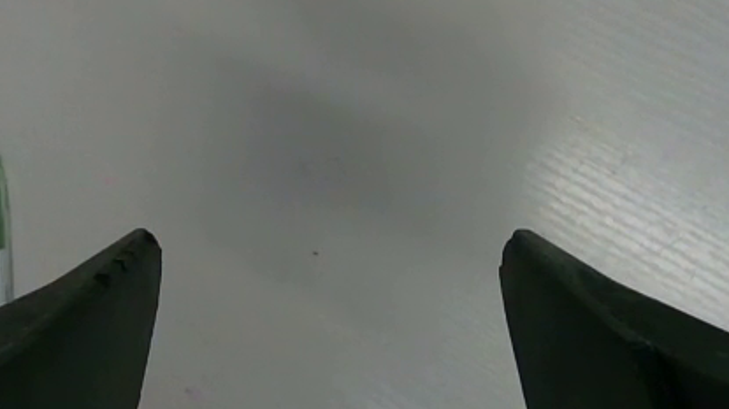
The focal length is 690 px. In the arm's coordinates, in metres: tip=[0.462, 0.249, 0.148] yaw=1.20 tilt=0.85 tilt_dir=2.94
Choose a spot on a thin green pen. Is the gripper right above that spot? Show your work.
Thin green pen: pixel (0, 257)
Where the gripper would land: (404, 189)
Error right in the picture ~ -0.202 m
Error up in the picture ~ -0.035 m
Picture right, in the arm's axes = (cos(yaw), sin(yaw)) = (cos(1.20), sin(1.20)) = (0.362, 0.932)
Picture up, in the arm's axes = (-sin(yaw), cos(yaw)) = (-0.932, 0.362)
Move = error right * picture right + error up * picture up = -0.202 * (0.362, 0.932) + (-0.035) * (-0.932, 0.362) = (-0.041, -0.201) m
Target = tip + move = (0.462, 0.249) + (-0.041, -0.201) = (0.421, 0.048) m
Distance to move = sqrt((-0.041)**2 + (-0.201)**2) = 0.205 m
Lined up (within 0.02 m)? 0.205 >= 0.02, so no
